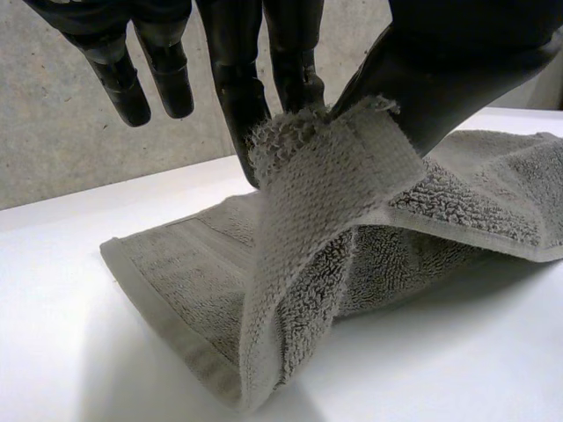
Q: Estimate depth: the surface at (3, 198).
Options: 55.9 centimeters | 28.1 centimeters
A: 55.9 centimeters
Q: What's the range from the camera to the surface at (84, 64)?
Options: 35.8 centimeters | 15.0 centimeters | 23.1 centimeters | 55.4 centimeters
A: 55.4 centimeters
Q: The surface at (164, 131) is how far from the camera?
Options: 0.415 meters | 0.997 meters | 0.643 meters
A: 0.643 meters
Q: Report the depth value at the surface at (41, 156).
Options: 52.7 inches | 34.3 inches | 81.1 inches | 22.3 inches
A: 22.3 inches
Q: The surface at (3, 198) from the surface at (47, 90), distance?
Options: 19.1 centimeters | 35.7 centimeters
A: 19.1 centimeters
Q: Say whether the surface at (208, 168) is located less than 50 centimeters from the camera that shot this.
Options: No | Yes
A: No
